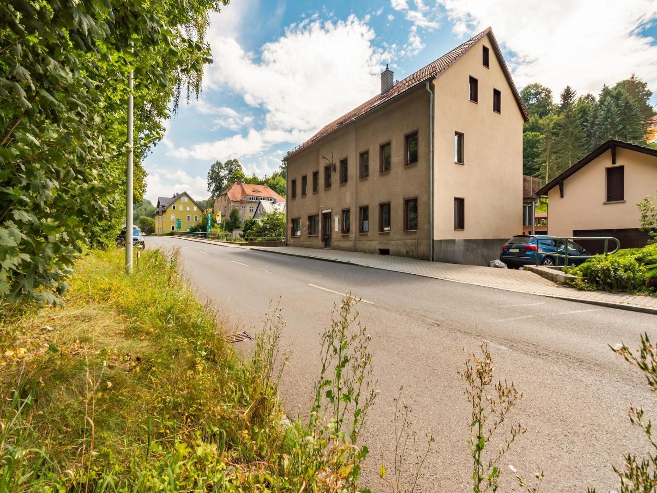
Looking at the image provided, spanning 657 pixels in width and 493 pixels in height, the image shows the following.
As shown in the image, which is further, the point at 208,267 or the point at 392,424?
the point at 208,267

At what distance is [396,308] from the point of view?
22.6 ft

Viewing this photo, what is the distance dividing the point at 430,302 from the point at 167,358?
592cm

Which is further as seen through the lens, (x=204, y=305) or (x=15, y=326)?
(x=204, y=305)

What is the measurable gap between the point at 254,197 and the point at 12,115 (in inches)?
2872

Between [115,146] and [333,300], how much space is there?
16.9ft

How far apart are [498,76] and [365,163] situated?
383 inches

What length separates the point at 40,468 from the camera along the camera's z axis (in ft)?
5.51

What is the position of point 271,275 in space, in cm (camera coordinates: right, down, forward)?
(-207, 104, 1170)

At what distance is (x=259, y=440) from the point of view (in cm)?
218

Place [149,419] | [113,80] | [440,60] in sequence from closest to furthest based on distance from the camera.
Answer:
[149,419], [113,80], [440,60]

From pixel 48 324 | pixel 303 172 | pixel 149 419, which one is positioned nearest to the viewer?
pixel 149 419

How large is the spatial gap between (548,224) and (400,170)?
34.7ft

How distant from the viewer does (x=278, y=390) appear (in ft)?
9.27

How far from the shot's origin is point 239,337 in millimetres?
5012

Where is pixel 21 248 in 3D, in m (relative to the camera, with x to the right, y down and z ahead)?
(-2.49, 0.02, 2.64)

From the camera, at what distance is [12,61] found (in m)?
2.32

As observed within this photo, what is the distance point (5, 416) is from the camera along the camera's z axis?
189 centimetres

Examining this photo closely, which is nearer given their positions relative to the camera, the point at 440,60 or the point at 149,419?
the point at 149,419

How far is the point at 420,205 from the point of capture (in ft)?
54.7

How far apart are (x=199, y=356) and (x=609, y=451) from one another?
3562mm

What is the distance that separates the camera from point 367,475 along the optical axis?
2.30m

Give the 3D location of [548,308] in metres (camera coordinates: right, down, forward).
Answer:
(4.84, 1.36, 7.15)
